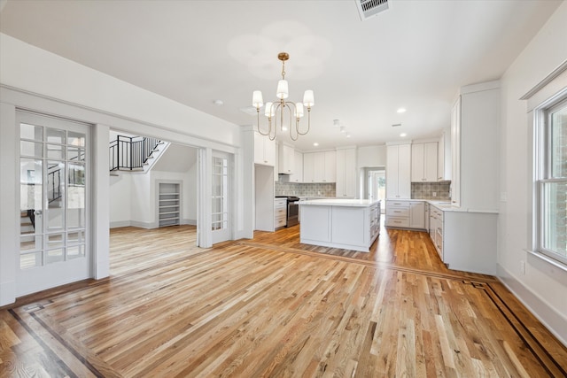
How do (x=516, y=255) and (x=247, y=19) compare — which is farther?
(x=516, y=255)

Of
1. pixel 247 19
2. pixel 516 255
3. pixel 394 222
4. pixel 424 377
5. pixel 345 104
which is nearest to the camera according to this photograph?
pixel 424 377

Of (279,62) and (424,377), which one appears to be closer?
(424,377)

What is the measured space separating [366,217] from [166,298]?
11.3 ft

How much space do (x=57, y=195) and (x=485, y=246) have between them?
5642 millimetres

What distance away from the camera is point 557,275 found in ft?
6.35

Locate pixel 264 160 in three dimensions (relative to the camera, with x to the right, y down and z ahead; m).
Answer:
(-0.48, -0.72, 5.96)

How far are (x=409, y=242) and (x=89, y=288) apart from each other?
568 cm

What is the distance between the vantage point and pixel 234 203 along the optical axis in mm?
5461

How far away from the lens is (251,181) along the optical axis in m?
5.54

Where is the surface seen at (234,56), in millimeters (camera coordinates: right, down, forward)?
(-557, -1507, 2666)

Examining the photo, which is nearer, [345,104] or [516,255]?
[516,255]

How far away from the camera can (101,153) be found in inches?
122

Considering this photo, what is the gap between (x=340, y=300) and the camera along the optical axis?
252 centimetres

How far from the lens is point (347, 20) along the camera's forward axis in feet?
6.89

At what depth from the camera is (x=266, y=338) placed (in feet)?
6.20

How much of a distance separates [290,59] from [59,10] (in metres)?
2.11

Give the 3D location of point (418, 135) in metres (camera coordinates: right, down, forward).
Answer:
(3.71, -1.46, 6.46)

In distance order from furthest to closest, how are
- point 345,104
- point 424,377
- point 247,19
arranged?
point 345,104 > point 247,19 > point 424,377

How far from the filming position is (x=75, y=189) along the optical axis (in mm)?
2994

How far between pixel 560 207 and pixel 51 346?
14.3 feet

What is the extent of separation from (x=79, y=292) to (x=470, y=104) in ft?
18.4

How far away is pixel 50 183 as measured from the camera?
280 centimetres
